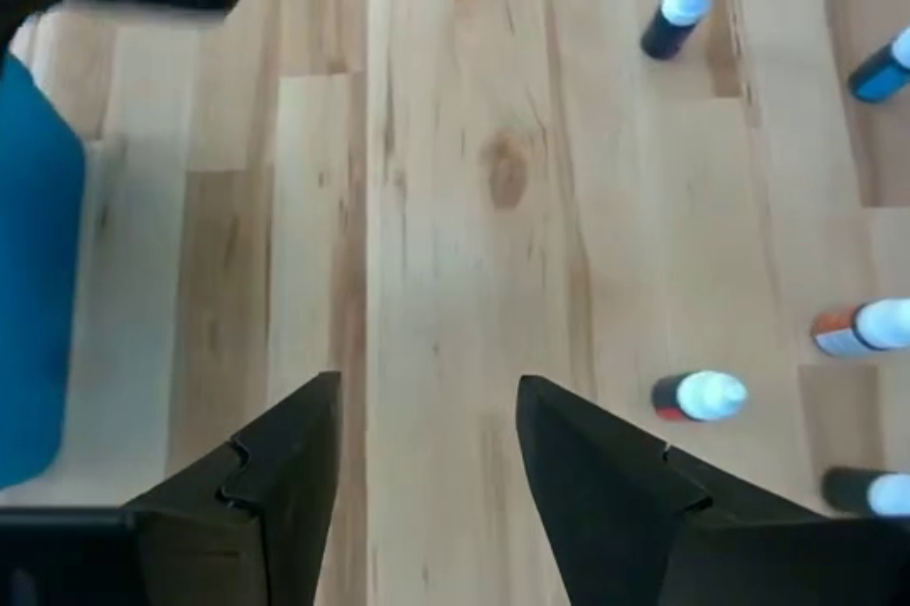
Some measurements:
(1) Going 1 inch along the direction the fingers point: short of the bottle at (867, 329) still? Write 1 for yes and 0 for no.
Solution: 1
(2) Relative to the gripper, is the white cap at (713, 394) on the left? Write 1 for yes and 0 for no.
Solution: 0
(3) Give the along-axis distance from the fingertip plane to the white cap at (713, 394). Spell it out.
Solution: Three inches.
